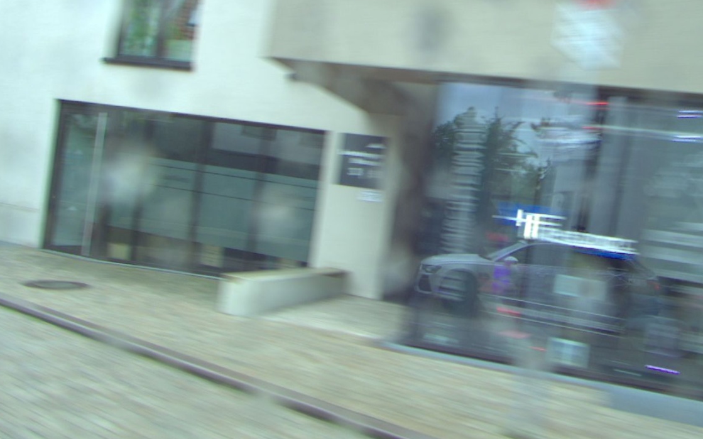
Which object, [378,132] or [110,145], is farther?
[110,145]

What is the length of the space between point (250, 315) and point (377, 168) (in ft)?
11.2

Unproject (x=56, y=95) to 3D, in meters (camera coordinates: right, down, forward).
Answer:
(-5.42, -2.21, 12.21)

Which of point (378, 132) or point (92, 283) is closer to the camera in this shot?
point (92, 283)

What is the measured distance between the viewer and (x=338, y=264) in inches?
391

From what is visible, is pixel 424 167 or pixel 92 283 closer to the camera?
pixel 92 283

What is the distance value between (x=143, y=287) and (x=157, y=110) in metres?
3.64

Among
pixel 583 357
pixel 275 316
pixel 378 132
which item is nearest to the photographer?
pixel 583 357

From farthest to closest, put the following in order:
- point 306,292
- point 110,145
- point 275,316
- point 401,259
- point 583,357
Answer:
point 110,145, point 401,259, point 306,292, point 275,316, point 583,357

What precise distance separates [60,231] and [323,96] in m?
6.22

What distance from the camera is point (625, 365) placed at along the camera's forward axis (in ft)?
18.1

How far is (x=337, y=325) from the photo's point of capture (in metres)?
7.26

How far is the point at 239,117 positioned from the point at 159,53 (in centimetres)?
214

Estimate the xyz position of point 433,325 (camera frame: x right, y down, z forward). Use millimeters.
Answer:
(920, 1142, 6835)

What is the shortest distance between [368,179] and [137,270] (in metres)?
4.30

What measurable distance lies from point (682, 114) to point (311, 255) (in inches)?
241

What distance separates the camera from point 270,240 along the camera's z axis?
10531 mm

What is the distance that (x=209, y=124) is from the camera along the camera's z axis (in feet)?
36.4

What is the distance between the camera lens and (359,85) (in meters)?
7.90

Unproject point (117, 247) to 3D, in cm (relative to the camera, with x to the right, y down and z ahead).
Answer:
(-493, 58, 1383)

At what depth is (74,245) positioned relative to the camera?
13.1 metres

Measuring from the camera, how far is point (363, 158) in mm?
9840

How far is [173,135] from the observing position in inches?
606
